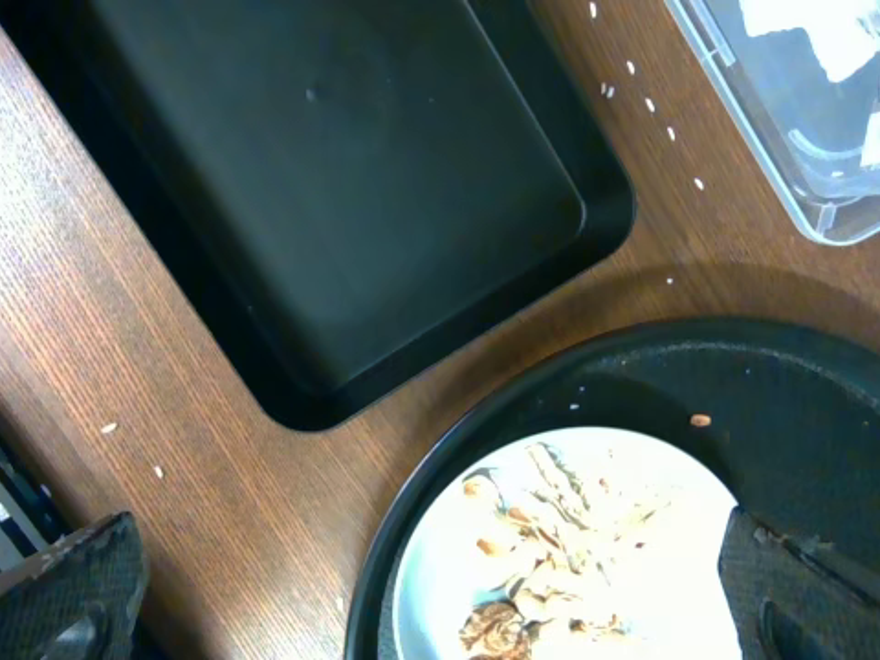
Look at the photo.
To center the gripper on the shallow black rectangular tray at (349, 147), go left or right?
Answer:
The lateral correction needed for the shallow black rectangular tray at (349, 147) is to the left.
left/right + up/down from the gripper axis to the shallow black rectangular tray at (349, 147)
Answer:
The in-plane displacement from the gripper axis to the shallow black rectangular tray at (349, 147) amounts to 4.2cm to the left and 2.6cm up.
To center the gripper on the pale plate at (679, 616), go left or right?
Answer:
The lateral correction needed for the pale plate at (679, 616) is to the right.
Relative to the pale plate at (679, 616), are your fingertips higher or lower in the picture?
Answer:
In the picture, the fingertips appear higher than the pale plate at (679, 616).
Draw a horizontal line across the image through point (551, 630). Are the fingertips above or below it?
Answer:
In the image, the fingertips are above point (551, 630).
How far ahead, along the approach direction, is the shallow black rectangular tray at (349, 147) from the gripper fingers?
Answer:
Moving straight along its axis, the tool tip reaches the level of the shallow black rectangular tray at (349, 147) after 22.4cm.
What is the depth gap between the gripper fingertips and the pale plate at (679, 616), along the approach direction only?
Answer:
The gripper's remaining advance to be level with the pale plate at (679, 616) is 14.6cm.
